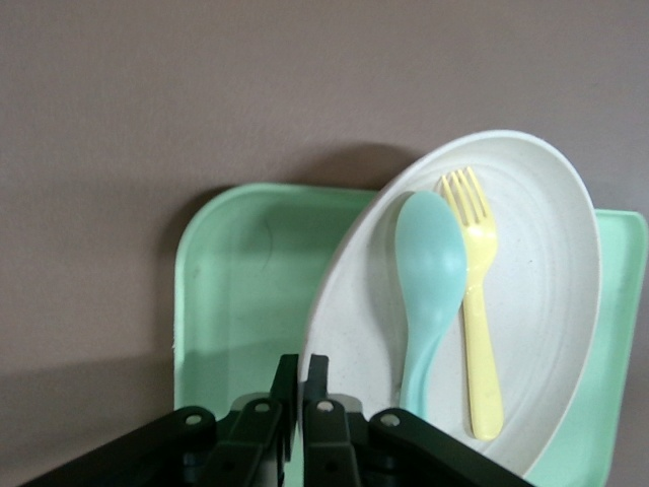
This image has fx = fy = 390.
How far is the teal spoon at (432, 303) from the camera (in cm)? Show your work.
Actual size: about 2.7 cm
Edges: (405, 304), (461, 303)
Apparent size = sqrt((461 - 405)^2 + (304 - 303)^2) = 56 px
Depth = focal length * actual size / apparent size = 390 * 2.7 / 56 = 18.8 cm
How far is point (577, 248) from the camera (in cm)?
22.9
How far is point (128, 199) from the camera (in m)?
0.140
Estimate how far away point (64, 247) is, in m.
0.133
